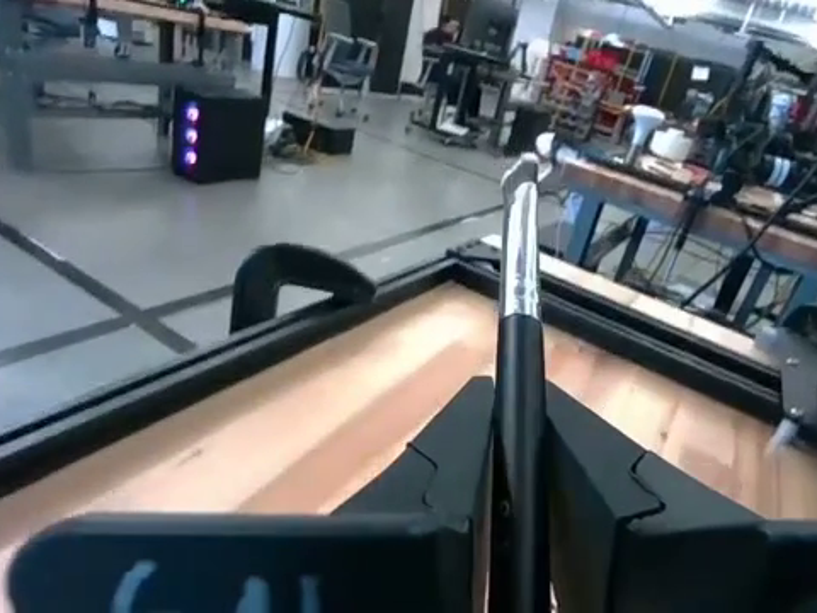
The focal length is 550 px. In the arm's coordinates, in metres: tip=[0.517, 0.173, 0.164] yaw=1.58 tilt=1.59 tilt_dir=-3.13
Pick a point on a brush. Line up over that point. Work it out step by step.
Brush: pixel (518, 324)
Where the gripper would land: (521, 407)
Error right in the picture ~ -0.005 m
Error up in the picture ~ -0.001 m
Picture right, in the arm's axes = (cos(yaw), sin(yaw)) = (cos(1.58), sin(1.58)) = (-0.009, 1.000)
Picture up, in the arm's axes = (-sin(yaw), cos(yaw)) = (-1.000, -0.009)
Move = error right * picture right + error up * picture up = -0.005 * (-0.009, 1.000) + (-0.001) * (-1.000, -0.009) = (0.001, -0.005) m
New position = tip + move = (0.517, 0.173) + (0.001, -0.005) = (0.518, 0.168) m
Length of the move = sqrt(0.001**2 + (-0.005)**2) = 0.005 m
Lined up to begin with (within 0.02 m)? 0.005 < 0.02, so yes
